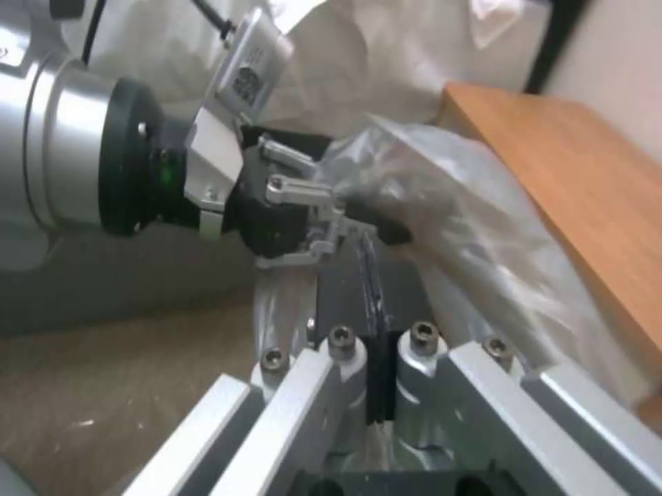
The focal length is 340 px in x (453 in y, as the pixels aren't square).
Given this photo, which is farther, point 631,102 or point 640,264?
point 631,102

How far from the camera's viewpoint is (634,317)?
29.4 centimetres

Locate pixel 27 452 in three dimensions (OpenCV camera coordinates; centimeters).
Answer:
(-48.4, 24.4, 52.7)

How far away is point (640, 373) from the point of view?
29.7cm

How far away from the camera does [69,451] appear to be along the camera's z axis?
537 mm

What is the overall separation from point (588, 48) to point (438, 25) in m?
0.33

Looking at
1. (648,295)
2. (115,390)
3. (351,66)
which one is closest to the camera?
(648,295)

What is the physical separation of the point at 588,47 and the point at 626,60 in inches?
2.91

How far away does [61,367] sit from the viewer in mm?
608

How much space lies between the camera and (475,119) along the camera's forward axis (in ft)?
1.52

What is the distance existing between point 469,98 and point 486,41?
11.9cm

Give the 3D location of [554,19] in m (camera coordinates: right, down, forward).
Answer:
(0.430, -0.332, 0.635)

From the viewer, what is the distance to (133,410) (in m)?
0.59

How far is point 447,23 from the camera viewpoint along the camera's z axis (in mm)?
546

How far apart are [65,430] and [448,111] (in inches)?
29.16

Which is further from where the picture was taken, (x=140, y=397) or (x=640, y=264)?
(x=140, y=397)

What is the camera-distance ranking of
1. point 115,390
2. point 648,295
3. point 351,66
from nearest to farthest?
point 648,295
point 351,66
point 115,390

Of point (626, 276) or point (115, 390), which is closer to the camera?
point (626, 276)

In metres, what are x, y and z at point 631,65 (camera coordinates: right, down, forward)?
(0.514, -0.237, 0.567)

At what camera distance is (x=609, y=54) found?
595 millimetres

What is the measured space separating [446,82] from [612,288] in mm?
373

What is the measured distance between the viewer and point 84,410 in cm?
57.5

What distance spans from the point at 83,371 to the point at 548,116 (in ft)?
2.87
